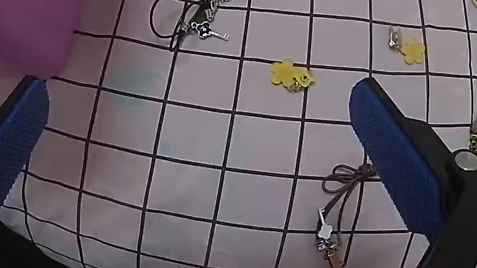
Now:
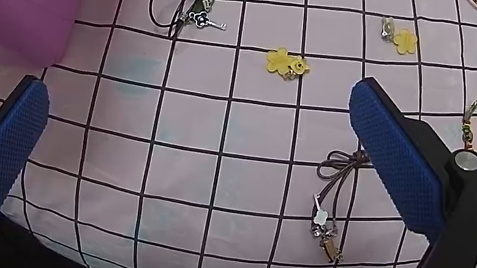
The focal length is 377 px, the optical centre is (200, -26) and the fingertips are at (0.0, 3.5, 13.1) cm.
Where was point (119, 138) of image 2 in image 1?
[120, 152]
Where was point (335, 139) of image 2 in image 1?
[341, 153]
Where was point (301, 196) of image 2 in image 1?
[306, 210]
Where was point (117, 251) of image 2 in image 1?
[120, 262]
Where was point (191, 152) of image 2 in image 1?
[194, 166]
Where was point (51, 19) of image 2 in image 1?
[50, 29]
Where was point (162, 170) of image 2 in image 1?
[164, 184]
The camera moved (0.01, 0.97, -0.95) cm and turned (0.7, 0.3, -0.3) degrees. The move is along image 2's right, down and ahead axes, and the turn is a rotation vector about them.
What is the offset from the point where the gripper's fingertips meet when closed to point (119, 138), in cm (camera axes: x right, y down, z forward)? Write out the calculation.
In image 1: (120, 152)
Lens distortion: too large to triangulate
Depth ≈ 23.9 cm
Right of the camera ≈ -5.6 cm
Down from the camera ≈ 11.4 cm
Offset = (right, down, depth) - fingertips = (-5.6, 11.4, 23.9) - (0.0, 3.5, 13.1) = (-5.6, 7.9, 10.8) cm
Would the fingertips close on that exact spot? no
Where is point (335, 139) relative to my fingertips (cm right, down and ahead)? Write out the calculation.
In image 1: (341, 153)
Lens distortion: too large to triangulate
Depth ≈ 22.7 cm
Right of the camera ≈ 9.2 cm
Down from the camera ≈ 11.3 cm
Offset = (right, down, depth) - fingertips = (9.2, 11.3, 22.7) - (0.0, 3.5, 13.1) = (9.2, 7.8, 9.6) cm
Would the fingertips close on that exact spot? no
